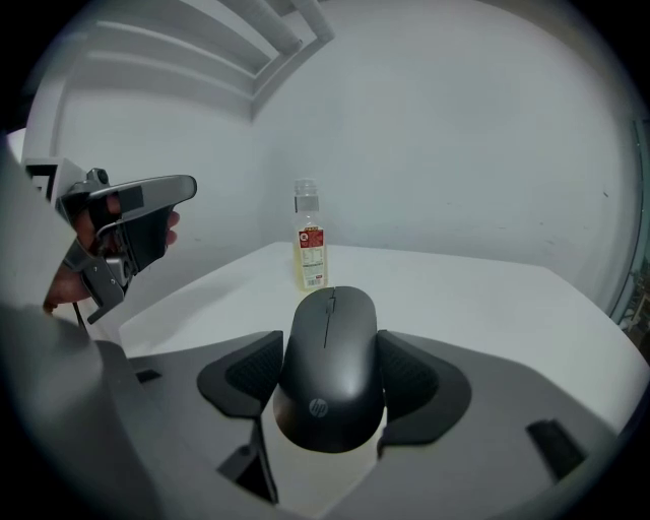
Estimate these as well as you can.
Prompt: How far apart, point to point, are pixel (408, 216) and the bottle at (310, 249)? (Unit: cm) Tell me briefly.
Response: The straight-line distance between pixel (408, 216) and the bottle at (310, 249) is 51.6 centimetres.

Prompt: Pixel (380, 190) vs the bottle at (310, 249): how much deeper into the scene is the first? (Unit: cm) Tell me briefly.
Response: Subtracting the depth of the bottle at (310, 249) from that of pixel (380, 190) gives 33.2 centimetres.

Prompt: How far away from the viewer does pixel (371, 253) sit? (Unit: cm) Tell me briefly.
Response: Along the camera's viewing axis, pixel (371, 253) is 48.6 centimetres out.

